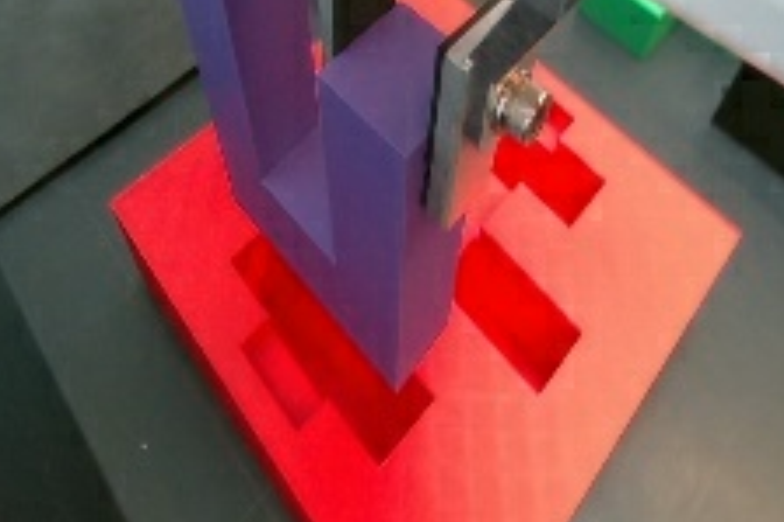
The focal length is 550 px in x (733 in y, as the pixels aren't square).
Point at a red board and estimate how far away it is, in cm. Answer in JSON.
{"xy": [439, 502], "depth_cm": 21.7}
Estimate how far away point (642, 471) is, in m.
0.278
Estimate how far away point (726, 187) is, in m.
0.362
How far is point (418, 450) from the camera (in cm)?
22.7
